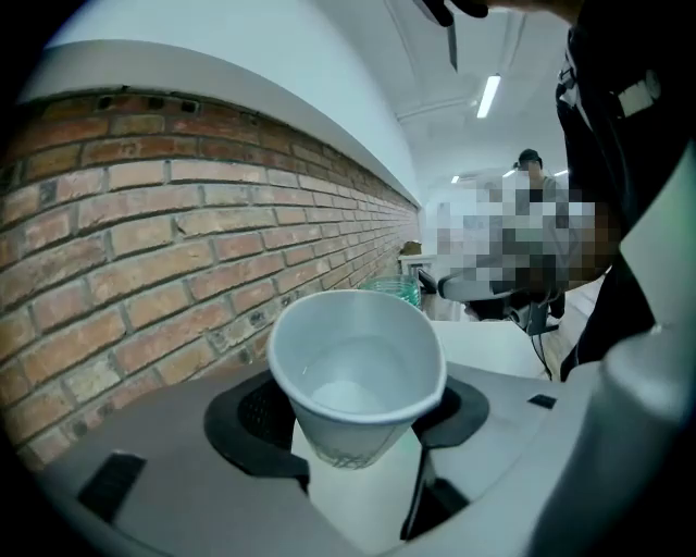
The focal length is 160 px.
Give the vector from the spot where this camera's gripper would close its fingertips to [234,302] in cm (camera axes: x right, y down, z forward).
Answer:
(-24.5, 0.1, 19.2)

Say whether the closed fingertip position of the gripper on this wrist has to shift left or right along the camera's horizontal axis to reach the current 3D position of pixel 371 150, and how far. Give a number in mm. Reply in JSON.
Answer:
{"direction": "right", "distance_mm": 106}

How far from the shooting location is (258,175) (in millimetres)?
349

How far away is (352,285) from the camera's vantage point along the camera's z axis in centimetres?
74.3

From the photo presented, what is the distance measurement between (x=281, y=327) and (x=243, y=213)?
0.358 m

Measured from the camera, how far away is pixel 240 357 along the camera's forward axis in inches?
11.75

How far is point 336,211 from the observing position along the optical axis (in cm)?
65.7

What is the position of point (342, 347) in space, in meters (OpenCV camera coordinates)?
(-0.004, 0.050, 0.111)

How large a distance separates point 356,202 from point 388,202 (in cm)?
71.4

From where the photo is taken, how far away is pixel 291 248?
0.449m

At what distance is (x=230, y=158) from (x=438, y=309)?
7.119 ft

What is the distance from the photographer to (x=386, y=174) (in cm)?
102.4

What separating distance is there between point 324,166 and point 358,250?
413 mm

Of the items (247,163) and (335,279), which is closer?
(247,163)

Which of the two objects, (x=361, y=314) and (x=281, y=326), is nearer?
(x=281, y=326)

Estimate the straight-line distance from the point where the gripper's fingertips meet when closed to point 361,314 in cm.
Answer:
2.7

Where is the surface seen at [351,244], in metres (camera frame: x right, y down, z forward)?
(0.019, -0.154, 0.753)

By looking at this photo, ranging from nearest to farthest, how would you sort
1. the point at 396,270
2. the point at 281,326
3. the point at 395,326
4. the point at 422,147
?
the point at 281,326 → the point at 395,326 → the point at 396,270 → the point at 422,147

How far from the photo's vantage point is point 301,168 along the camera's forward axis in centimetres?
48.2

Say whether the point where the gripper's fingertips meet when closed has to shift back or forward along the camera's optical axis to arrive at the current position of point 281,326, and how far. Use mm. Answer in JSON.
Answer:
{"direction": "back", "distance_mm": 28}

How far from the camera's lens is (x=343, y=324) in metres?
0.111

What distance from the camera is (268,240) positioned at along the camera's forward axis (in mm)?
382

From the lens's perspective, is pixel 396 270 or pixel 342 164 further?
pixel 396 270

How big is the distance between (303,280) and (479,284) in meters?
0.432

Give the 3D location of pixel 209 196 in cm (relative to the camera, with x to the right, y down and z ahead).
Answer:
(-28.0, -16.4, 25.3)

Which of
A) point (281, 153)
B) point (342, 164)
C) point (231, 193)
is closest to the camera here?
point (231, 193)

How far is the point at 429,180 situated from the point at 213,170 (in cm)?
442.8
